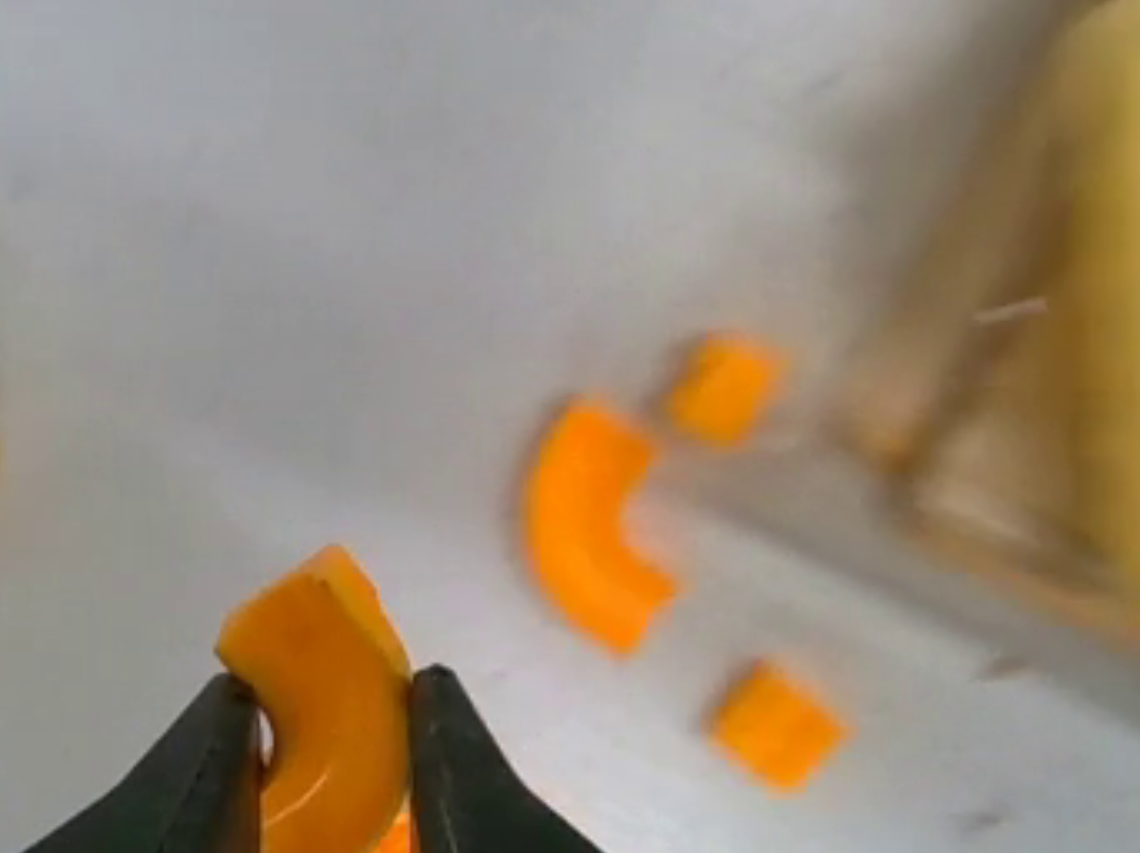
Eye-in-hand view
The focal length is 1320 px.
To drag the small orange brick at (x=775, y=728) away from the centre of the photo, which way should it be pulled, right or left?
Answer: Right
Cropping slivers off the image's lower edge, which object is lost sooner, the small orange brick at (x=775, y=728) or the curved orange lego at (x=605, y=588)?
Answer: The small orange brick
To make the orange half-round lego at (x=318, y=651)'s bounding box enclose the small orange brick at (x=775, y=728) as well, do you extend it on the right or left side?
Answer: Right
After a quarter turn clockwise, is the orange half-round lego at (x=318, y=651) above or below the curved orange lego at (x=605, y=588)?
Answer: Above
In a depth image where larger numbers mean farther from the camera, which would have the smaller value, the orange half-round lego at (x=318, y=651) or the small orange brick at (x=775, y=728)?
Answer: The orange half-round lego
